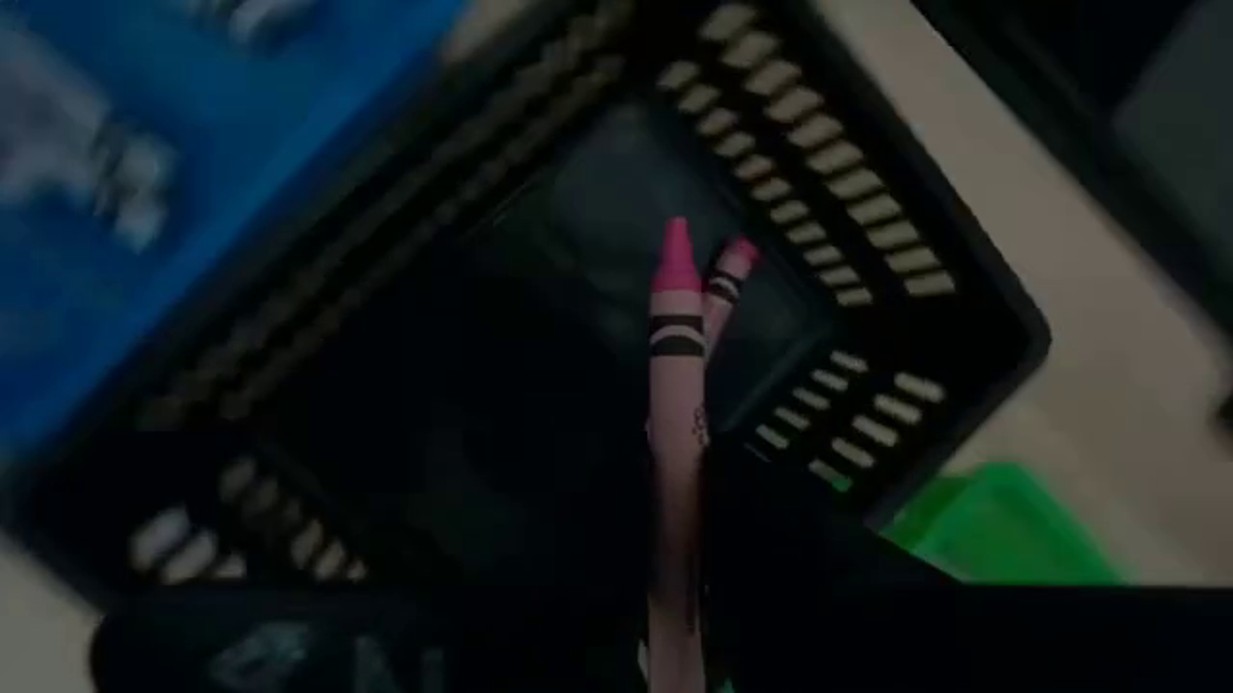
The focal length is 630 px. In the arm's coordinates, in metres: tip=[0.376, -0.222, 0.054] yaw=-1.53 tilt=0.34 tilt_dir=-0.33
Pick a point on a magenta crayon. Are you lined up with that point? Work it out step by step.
Magenta crayon: pixel (679, 337)
Spot straight below the gripper: (634, 419)
Gap right in the picture ≈ -0.002 m
Gap up in the picture ≈ 0.021 m
Picture right, in the arm's axes = (cos(yaw), sin(yaw)) = (cos(-1.53), sin(-1.53)) = (0.041, -0.999)
Picture up, in the arm's axes = (-sin(yaw), cos(yaw)) = (0.999, 0.041)
Move = gap right × picture right + gap up × picture up = -0.002 × (0.041, -0.999) + 0.021 × (0.999, 0.041) = (0.021, 0.003) m
New position = tip + move = (0.376, -0.222) + (0.021, 0.003) = (0.397, -0.219) m
Length of the move = √(0.021² + 0.003²) = 0.021 m
Lined up (within 0.02 m)? 0.021 ≥ 0.02, so no
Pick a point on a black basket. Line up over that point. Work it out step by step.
Black basket: pixel (340, 382)
Spot straight below the gripper: (634, 419)
Gap right in the picture ≈ -0.072 m
Gap up in the picture ≈ 0.011 m
Picture right, in the arm's axes = (cos(yaw), sin(yaw)) = (cos(-1.53), sin(-1.53)) = (0.041, -0.999)
Picture up, in the arm's axes = (-sin(yaw), cos(yaw)) = (0.999, 0.041)
Move = gap right × picture right + gap up × picture up = -0.072 × (0.041, -0.999) + 0.011 × (0.999, 0.041) = (0.008, 0.072) m
New position = tip + move = (0.376, -0.222) + (0.008, 0.072) = (0.384, -0.150) m
Length of the move = √(0.008² + 0.072²) = 0.072 m
Lined up before the move (within 0.02 m)? 0.072 ≥ 0.02, so no
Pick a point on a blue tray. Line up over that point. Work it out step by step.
Blue tray: pixel (262, 116)
Spot straight below the gripper: (634, 419)
Gap right in the picture ≈ -0.086 m
Gap up in the picture ≈ 0.072 m
Picture right, in the arm's axes = (cos(yaw), sin(yaw)) = (cos(-1.53), sin(-1.53)) = (0.041, -0.999)
Picture up, in the arm's axes = (-sin(yaw), cos(yaw)) = (0.999, 0.041)
Move = gap right × picture right + gap up × picture up = -0.086 × (0.041, -0.999) + 0.072 × (0.999, 0.041) = (0.068, 0.089) m
New position = tip + move = (0.376, -0.222) + (0.068, 0.089) = (0.444, -0.133) m
Length of the move = √(0.068² + 0.089²) = 0.112 m
Lined up before the move (within 0.02 m)? 0.112 ≥ 0.02, so no
